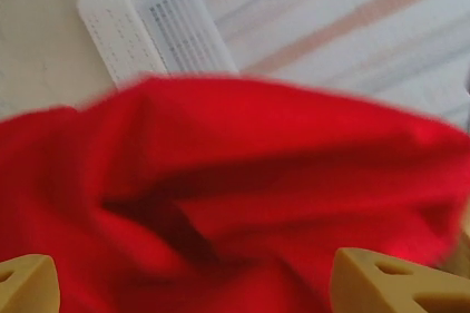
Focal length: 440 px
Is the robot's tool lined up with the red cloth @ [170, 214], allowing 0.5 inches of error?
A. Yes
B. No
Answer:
B
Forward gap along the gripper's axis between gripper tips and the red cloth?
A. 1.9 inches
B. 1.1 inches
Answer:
A
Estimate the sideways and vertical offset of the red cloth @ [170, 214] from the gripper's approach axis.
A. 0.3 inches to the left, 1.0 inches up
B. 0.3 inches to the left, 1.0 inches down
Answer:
B
